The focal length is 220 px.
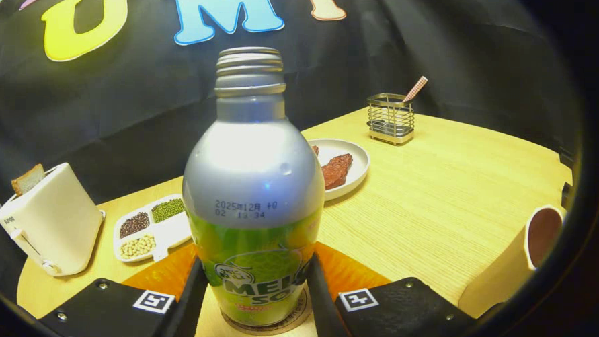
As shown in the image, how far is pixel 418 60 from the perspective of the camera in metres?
0.716

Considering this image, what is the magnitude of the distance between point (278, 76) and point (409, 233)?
24.9 cm

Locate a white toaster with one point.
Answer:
(50, 221)

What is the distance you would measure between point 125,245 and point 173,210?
11.5 centimetres

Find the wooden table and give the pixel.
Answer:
(446,200)

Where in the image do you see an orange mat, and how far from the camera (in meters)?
(352, 275), 0.101 meters

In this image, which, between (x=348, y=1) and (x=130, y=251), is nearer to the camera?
(x=130, y=251)

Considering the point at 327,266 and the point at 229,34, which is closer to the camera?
the point at 327,266

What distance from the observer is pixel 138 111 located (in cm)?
41.9

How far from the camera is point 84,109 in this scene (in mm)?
328

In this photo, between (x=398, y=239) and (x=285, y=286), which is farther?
(x=398, y=239)

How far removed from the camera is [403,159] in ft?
1.276

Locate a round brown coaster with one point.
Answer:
[292,323]

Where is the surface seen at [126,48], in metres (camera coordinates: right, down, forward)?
(-0.415, -0.348, 0.340)

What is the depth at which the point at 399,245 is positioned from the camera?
0.223 metres

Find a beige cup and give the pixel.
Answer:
(541, 238)

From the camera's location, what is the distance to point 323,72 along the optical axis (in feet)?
2.251

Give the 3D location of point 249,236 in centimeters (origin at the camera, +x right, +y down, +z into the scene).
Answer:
(-1.8, 3.0, 7.9)

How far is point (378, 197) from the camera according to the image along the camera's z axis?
307 millimetres

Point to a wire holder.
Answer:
(391, 117)

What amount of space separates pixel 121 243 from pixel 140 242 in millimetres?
42

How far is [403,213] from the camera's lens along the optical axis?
26.6 cm

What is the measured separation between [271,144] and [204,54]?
558mm
